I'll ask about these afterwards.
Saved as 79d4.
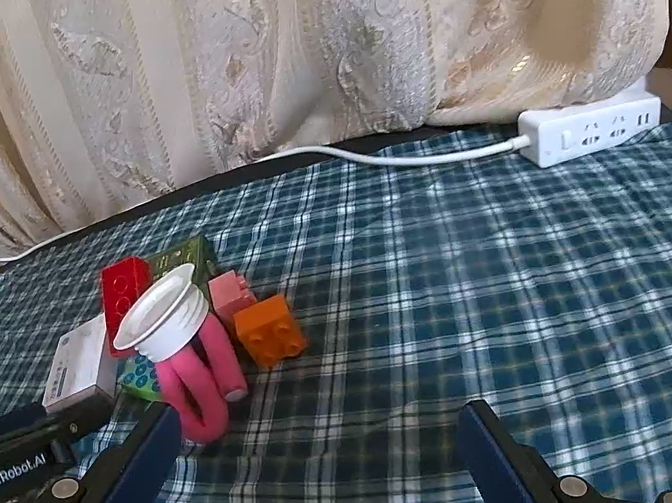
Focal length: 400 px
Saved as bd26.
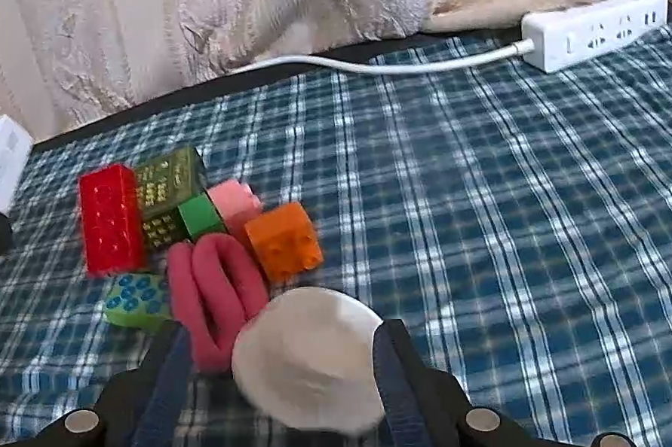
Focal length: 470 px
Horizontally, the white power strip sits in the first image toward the right.
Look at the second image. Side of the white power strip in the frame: right.
